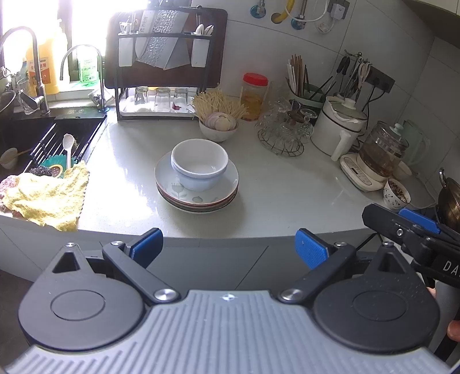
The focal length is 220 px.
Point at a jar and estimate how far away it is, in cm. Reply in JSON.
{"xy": [254, 95], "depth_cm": 74.9}
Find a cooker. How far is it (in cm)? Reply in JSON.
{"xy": [339, 127], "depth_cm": 66.6}
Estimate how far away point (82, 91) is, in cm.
70.2
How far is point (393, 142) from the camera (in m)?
0.555
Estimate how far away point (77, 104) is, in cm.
69.2
